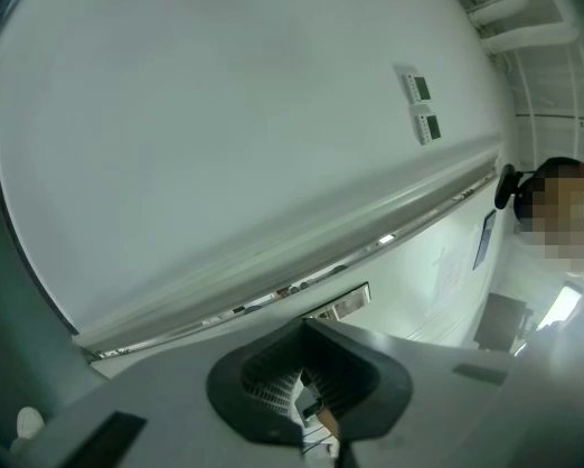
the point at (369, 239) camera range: 14.7 in
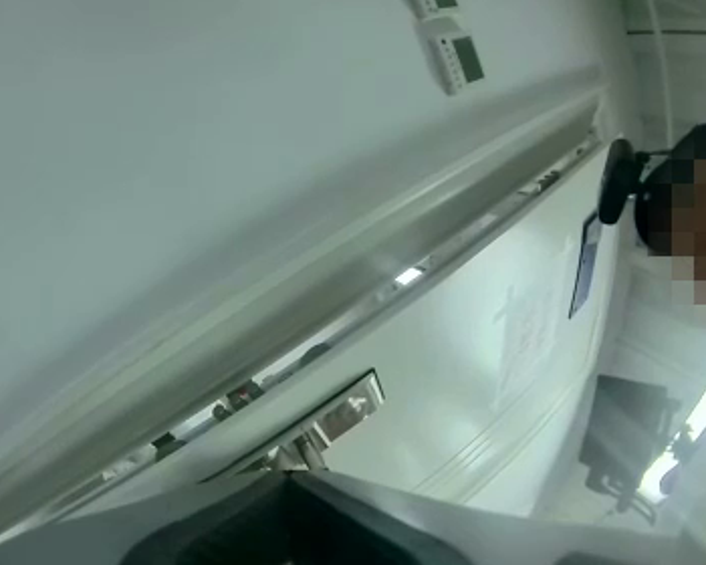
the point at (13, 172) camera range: 6.5 in
